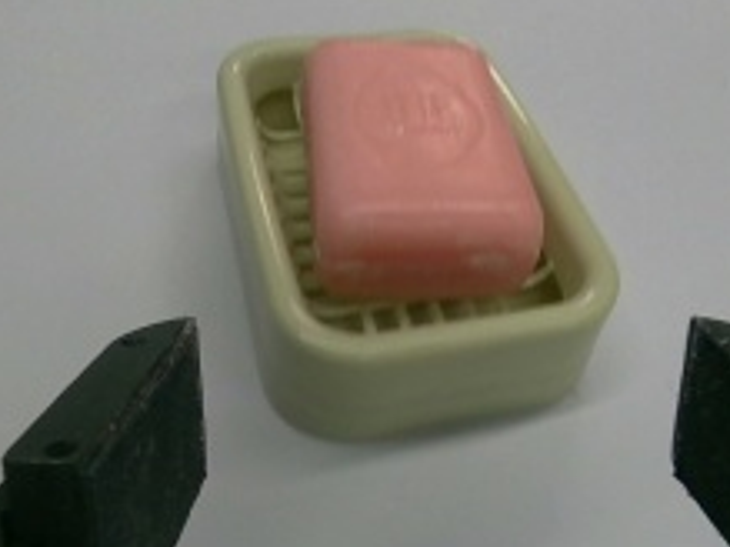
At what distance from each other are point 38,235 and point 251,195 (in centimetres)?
7.4

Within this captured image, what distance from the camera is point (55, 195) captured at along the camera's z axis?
22.2 cm

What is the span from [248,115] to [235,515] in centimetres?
10.7

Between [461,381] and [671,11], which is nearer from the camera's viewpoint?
[461,381]

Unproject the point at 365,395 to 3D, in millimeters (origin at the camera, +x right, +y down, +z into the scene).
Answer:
(0, 27, 160)

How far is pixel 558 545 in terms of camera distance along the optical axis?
162mm

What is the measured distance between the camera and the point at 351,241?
16.3cm

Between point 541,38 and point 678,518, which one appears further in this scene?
point 541,38

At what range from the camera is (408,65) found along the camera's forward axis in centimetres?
19.4

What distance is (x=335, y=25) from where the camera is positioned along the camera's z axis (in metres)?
0.30

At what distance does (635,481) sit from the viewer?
0.572 feet

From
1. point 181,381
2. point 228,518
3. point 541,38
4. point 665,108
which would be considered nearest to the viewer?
point 181,381

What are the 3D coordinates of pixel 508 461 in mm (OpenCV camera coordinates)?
(35, 46, 175)

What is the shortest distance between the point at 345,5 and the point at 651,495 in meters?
0.23

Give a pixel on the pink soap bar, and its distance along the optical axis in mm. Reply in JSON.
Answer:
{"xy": [415, 158], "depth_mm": 173}

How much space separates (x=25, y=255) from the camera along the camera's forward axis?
205 millimetres

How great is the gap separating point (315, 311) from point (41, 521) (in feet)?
0.35

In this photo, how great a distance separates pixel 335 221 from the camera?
0.16 metres
